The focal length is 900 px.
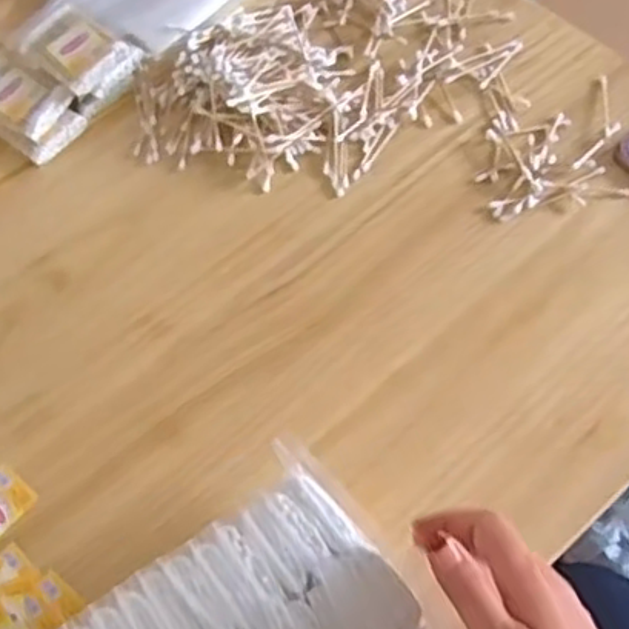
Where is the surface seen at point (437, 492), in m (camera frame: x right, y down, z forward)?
(0.081, 0.120, 0.605)

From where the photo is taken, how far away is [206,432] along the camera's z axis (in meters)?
0.628

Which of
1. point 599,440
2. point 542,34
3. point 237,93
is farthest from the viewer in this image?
point 542,34

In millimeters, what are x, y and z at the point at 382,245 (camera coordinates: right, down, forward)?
(50, -51, 696)

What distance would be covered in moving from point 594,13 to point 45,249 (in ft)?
3.790

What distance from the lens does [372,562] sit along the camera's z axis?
0.502 meters

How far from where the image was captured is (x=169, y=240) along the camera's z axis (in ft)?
2.298

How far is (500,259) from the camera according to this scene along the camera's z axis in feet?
2.267

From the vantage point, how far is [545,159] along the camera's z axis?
73.7 centimetres

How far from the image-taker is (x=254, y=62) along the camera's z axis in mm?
743

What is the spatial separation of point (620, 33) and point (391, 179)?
97.5cm

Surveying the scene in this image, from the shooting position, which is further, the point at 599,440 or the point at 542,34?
the point at 542,34

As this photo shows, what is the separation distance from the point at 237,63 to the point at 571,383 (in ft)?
1.175

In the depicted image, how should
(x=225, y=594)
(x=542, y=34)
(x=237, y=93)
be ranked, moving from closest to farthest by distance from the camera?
1. (x=225, y=594)
2. (x=237, y=93)
3. (x=542, y=34)

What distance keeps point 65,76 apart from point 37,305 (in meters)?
0.190

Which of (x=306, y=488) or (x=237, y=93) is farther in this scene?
(x=237, y=93)

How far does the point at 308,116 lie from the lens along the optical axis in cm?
74.0

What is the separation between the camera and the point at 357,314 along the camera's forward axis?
670mm

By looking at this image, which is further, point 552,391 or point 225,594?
point 552,391

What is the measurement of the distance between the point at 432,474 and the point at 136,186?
32.6 cm

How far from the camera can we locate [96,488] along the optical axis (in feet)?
1.983

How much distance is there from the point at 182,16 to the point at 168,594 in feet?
1.705

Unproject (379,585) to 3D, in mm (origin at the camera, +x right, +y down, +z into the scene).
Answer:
(35, 151, 498)
